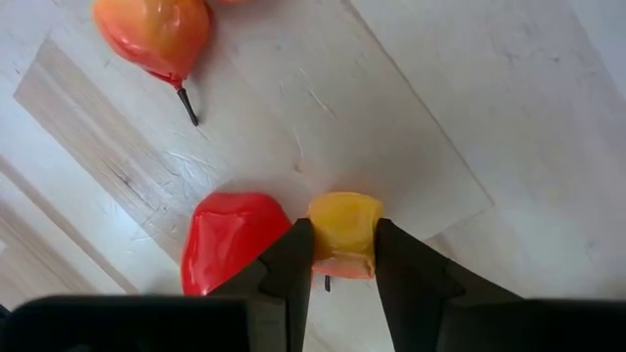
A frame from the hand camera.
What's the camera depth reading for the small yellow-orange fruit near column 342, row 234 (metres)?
0.100

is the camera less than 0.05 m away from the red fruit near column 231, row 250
nope

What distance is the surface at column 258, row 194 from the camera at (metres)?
0.129

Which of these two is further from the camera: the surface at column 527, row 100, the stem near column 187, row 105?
stem near column 187, row 105

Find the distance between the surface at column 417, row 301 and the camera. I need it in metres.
0.069

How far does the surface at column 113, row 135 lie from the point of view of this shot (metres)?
0.135

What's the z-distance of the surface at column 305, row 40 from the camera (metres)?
0.104

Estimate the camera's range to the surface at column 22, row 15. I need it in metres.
0.123

